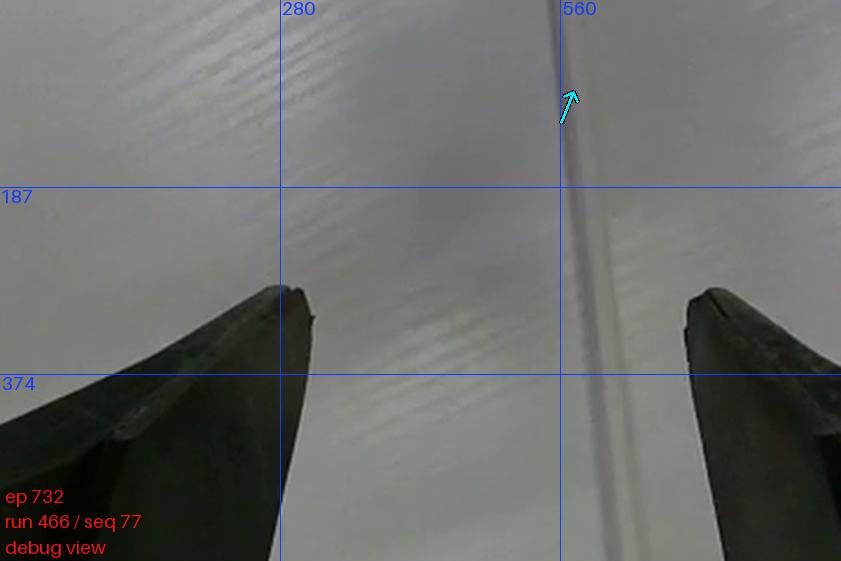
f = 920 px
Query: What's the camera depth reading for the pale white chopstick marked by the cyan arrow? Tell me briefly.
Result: 19.6 cm.
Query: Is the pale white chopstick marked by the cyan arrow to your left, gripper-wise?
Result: nope
